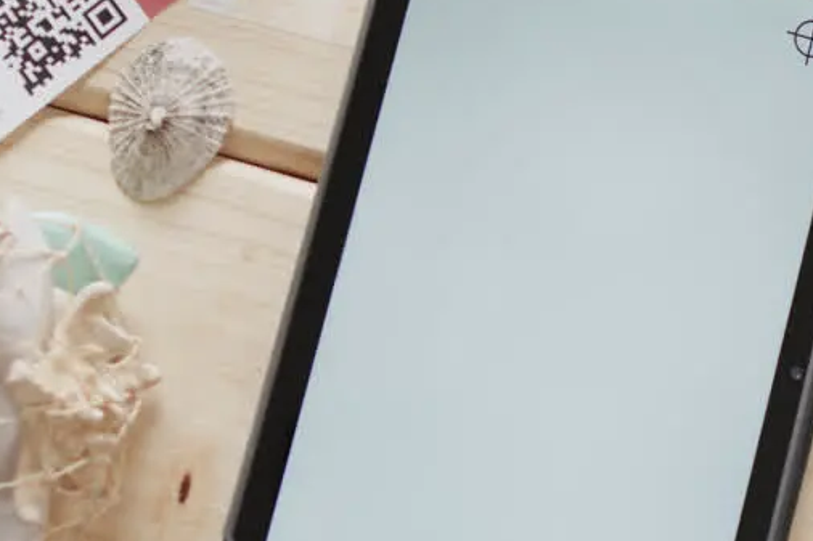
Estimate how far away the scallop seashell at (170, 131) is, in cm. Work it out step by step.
Edges: (169, 38), (169, 200)
True span ≈ 6.7 cm
Span in pixels = 200 − 38 = 162 px
Focal length ≈ 1500 px
Depth = focal length × true span / span in pixels = 1500 × 6.7 / 162 = 62.0 cm
